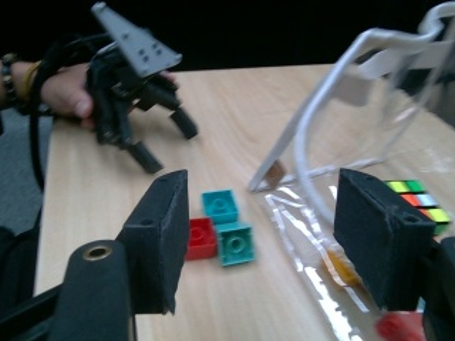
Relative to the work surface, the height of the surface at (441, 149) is 0.0 in.
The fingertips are 6.9 in off the work surface.
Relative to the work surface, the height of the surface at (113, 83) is 3.4 in.
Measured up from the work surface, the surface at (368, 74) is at 6.7 in.
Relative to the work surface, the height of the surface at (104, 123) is 2.4 in.
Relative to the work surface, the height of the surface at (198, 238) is 0.9 in.
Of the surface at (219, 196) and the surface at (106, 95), the surface at (106, 95) is higher.
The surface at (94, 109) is 2.5 in above the work surface.
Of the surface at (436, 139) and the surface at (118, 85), the surface at (436, 139) is lower.
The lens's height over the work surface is 10.1 in.
